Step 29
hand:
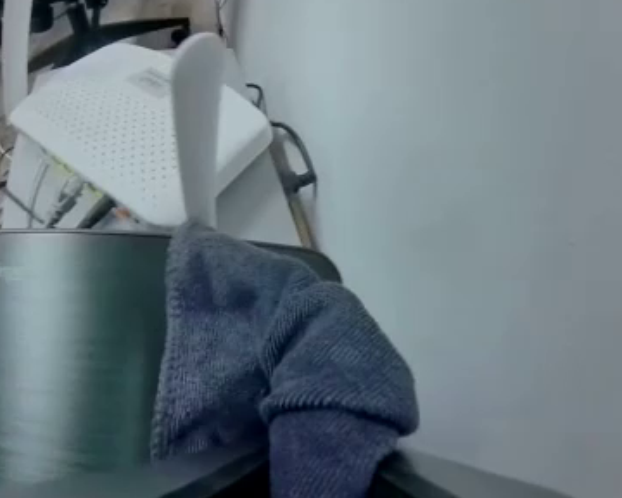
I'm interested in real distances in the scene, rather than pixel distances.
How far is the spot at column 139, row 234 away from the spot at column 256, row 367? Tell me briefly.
About 8.4 centimetres apart.
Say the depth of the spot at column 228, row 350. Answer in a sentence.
The depth is 9.5 centimetres.
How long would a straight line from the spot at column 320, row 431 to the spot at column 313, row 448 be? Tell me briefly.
Roughly 0.6 centimetres.
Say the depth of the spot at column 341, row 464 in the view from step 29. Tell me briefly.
Close to 6.0 centimetres.
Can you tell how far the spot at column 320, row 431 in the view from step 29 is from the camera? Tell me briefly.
Depth: 6.5 centimetres.
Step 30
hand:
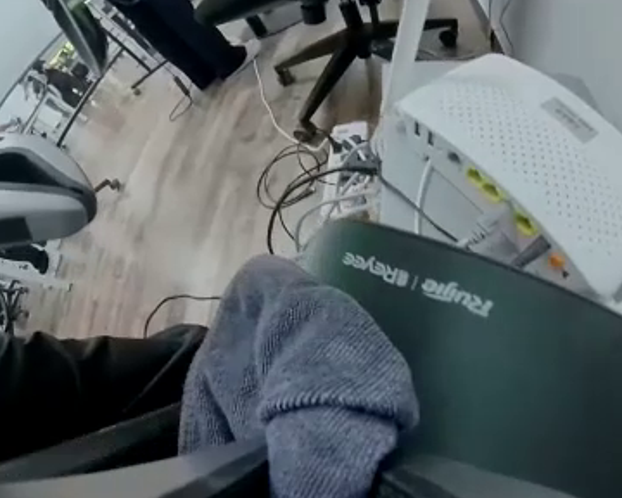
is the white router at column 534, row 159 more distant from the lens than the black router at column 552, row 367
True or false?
True
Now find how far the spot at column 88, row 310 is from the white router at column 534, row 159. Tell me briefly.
~144.5 centimetres
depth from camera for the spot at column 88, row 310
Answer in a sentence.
I'd estimate 95.8 centimetres.
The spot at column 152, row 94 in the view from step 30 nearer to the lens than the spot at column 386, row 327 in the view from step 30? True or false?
False
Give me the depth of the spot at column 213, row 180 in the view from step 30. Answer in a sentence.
It's roughly 92.3 centimetres from the lens.
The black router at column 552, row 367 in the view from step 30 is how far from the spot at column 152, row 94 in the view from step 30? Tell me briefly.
Approximately 220.7 centimetres.
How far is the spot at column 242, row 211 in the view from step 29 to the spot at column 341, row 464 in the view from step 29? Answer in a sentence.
It comes to 16.8 centimetres.
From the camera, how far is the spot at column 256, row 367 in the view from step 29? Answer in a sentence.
I'd estimate 9.3 centimetres.
